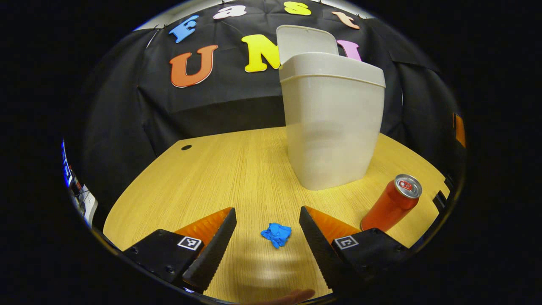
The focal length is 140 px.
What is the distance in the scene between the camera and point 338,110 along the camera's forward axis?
0.169 m

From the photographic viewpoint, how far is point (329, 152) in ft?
0.679

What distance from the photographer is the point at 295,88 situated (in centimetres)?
18.5

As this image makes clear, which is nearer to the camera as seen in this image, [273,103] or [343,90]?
[343,90]

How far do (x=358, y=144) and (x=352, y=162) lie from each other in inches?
1.63

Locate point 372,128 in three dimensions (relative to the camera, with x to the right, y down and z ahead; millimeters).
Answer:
(188, -54, 189)

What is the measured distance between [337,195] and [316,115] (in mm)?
173

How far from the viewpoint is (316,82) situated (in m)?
0.149

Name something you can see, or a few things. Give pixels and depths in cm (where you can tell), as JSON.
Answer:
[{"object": "can", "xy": [391, 203]}, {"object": "counter", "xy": [237, 169], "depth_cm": 34.2}, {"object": "crumpled paper", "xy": [276, 234], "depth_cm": 16.1}]

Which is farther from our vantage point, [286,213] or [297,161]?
[297,161]

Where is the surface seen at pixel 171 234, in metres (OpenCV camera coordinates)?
(-0.076, 0.070, 0.066)

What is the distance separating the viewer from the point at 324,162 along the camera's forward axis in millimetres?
217

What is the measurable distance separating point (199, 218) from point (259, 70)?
2.217 feet

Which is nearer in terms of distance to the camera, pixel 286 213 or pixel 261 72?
pixel 286 213

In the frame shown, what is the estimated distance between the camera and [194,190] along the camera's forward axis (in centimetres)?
26.8

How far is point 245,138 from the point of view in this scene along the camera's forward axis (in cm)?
55.8

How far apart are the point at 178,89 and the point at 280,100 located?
0.535m

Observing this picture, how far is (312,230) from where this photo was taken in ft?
0.334
